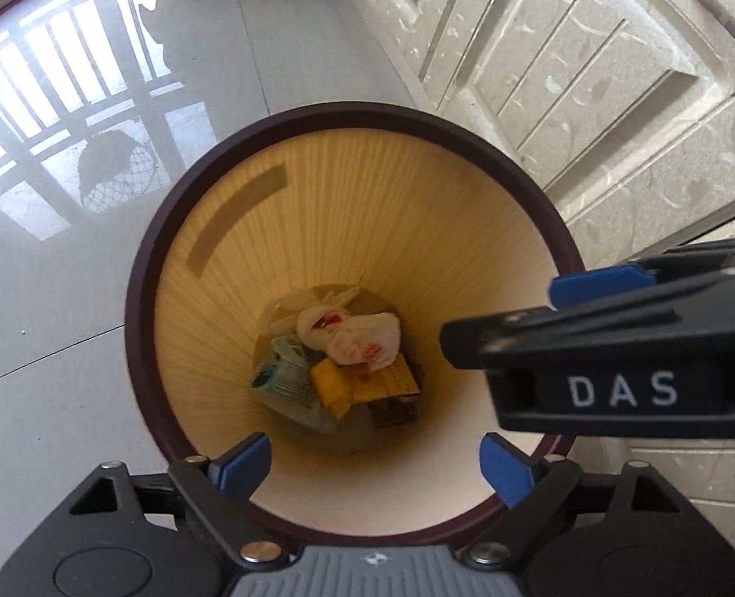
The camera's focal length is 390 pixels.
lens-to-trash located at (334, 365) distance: 35.7 cm
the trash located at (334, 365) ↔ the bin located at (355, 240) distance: 11.7 cm
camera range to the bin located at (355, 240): 35.0 cm
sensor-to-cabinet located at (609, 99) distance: 22.2 cm
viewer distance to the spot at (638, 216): 23.3 cm
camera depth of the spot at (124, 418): 37.1 cm
